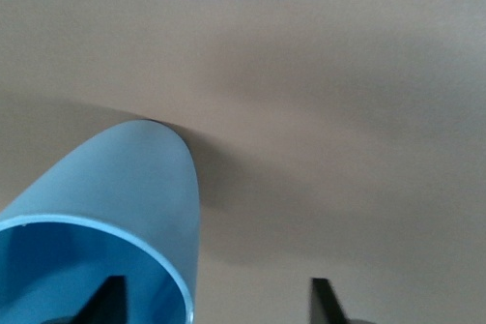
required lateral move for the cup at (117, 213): left
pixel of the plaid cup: not found
